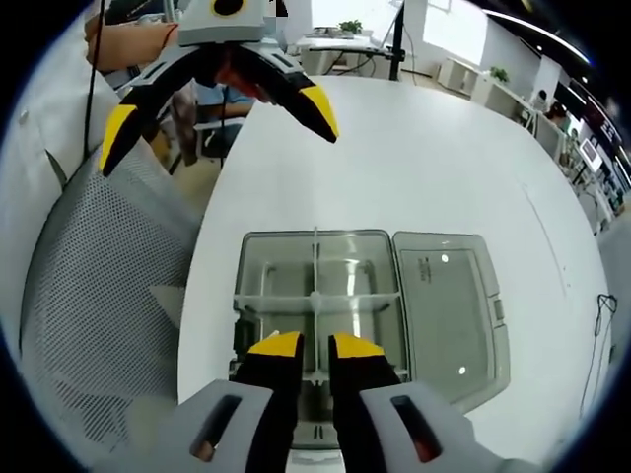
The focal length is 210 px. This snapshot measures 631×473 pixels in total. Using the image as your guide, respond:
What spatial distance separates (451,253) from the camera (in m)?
0.168

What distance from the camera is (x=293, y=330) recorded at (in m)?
0.164

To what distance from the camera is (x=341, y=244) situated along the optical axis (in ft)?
0.558

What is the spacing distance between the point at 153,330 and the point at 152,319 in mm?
12

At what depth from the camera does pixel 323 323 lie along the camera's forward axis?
16.7 centimetres

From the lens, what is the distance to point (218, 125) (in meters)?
0.714

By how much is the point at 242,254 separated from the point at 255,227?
0.074m

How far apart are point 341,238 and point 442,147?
0.302m

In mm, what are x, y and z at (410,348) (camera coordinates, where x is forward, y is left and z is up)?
(126, -69, -78)

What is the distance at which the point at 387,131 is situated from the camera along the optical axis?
317mm

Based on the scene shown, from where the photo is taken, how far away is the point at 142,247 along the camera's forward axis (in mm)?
162

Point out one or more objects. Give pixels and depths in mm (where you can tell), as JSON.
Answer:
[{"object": "lid", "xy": [444, 296], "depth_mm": 149}, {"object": "long clear divider", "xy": [316, 262]}, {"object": "crossing divider", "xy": [350, 294]}, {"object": "box", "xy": [243, 296], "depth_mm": 128}]

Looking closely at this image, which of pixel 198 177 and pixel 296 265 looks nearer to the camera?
pixel 296 265

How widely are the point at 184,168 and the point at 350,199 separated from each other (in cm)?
173.4

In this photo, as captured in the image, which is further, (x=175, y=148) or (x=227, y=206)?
(x=175, y=148)

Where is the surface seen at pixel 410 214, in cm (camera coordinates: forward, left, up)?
(22.3, -11.0, 3.1)

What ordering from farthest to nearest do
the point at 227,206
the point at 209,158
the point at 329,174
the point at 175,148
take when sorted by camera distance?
the point at 175,148, the point at 209,158, the point at 329,174, the point at 227,206

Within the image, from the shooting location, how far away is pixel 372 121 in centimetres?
33.4
